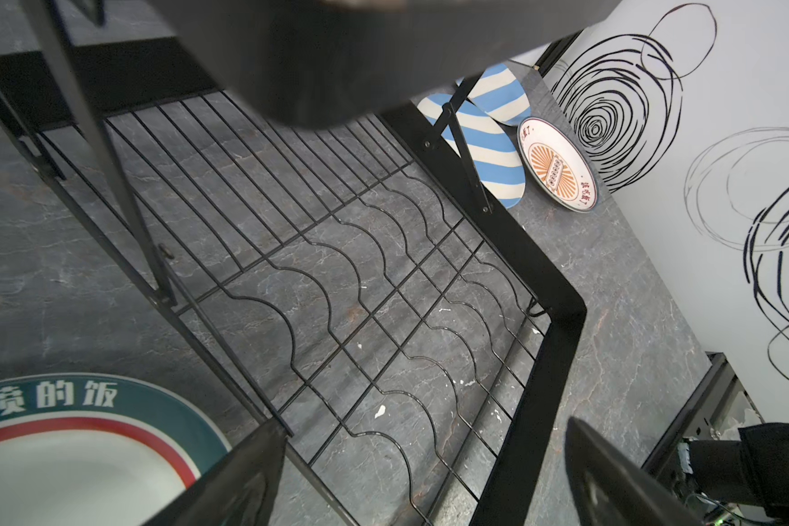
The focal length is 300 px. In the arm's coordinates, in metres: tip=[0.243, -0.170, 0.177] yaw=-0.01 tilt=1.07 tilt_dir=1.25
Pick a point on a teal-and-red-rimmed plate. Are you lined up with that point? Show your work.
Teal-and-red-rimmed plate: pixel (104, 444)
Where the gripper would land if lowered vertically: (318, 436)
Error right in the picture: about -0.117 m
Error up in the picture: about -0.004 m
Picture right, in the arm's axes = (cos(yaw), sin(yaw)) = (cos(-0.01), sin(-0.01)) = (1.000, -0.010)
Picture up, in the arm's axes = (-sin(yaw), cos(yaw)) = (0.010, 1.000)
Move = error right * picture right + error up * picture up = -0.117 * (1.000, -0.010) + (-0.004) * (0.010, 1.000) = (-0.117, -0.003) m
Target = tip + move = (0.243, -0.170) + (-0.117, -0.003) = (0.126, -0.173) m
Distance to move = sqrt((-0.117)^2 + (-0.003)^2) = 0.117 m
Lined up (within 0.02 m)? 0.117 >= 0.02, so no
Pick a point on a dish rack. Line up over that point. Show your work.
Dish rack: pixel (366, 299)
Where the gripper would land if lowered vertically: (318, 436)
Error right in the picture: about 0.026 m
Error up in the picture: about 0.104 m
Picture right, in the arm's axes = (cos(yaw), sin(yaw)) = (cos(-0.01), sin(-0.01)) = (1.000, -0.010)
Picture up, in the arm's axes = (-sin(yaw), cos(yaw)) = (0.010, 1.000)
Move = error right * picture right + error up * picture up = 0.026 * (1.000, -0.010) + 0.104 * (0.010, 1.000) = (0.027, 0.104) m
Target = tip + move = (0.243, -0.170) + (0.027, 0.104) = (0.270, -0.066) m
Distance to move = sqrt(0.027^2 + 0.104^2) = 0.107 m
Lined up before moving (within 0.02 m)? 0.107 >= 0.02, so no
